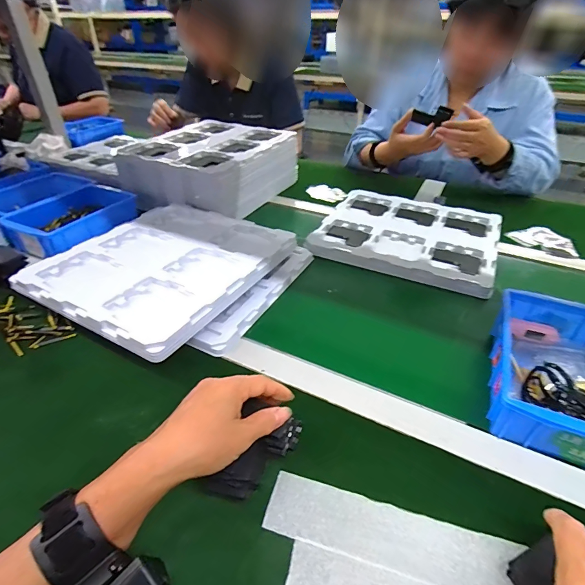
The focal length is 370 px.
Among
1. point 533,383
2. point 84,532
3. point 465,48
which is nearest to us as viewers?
point 84,532

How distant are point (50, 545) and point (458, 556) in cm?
29.3

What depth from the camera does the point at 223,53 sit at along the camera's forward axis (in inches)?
43.57

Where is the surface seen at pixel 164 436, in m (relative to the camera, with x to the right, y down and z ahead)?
(-0.096, 0.109, 0.277)

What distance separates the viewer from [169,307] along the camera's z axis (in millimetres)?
467

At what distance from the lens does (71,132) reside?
3.491ft

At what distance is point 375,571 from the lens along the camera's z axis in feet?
0.921

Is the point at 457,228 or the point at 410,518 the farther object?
the point at 457,228

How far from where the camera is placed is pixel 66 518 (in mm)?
237

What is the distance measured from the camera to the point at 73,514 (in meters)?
0.238

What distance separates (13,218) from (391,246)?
663 millimetres

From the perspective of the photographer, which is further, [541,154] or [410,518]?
[541,154]

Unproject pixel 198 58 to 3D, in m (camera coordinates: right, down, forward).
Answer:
(-0.287, -0.716, 1.122)

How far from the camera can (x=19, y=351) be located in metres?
0.451

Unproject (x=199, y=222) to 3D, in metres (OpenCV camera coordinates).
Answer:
(-0.167, -0.125, 0.654)

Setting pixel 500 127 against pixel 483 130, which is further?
pixel 500 127

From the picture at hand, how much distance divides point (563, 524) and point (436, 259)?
0.438m

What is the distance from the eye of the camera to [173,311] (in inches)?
18.05

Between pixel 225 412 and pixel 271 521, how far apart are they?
103 millimetres

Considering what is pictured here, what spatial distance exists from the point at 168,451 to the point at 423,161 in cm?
96.7

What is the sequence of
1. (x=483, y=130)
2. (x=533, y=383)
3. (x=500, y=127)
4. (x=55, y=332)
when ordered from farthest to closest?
(x=500, y=127) > (x=483, y=130) > (x=55, y=332) > (x=533, y=383)

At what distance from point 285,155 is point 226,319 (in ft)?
1.626

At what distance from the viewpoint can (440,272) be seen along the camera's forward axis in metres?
0.599
